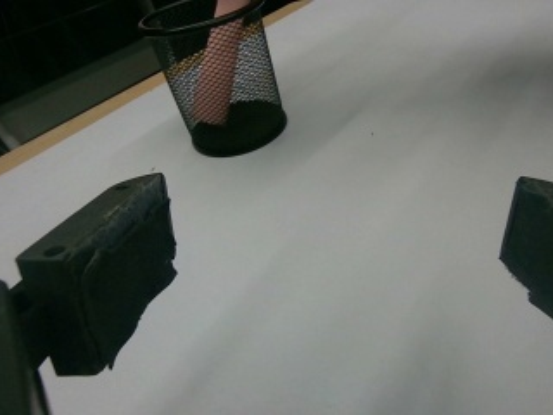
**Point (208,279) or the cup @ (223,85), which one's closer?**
point (208,279)

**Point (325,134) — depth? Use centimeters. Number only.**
29.3

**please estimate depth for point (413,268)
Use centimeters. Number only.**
17.9

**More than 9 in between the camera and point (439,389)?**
no

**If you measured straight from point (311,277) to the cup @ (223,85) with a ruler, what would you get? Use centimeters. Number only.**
15.3

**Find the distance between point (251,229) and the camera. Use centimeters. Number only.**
22.8

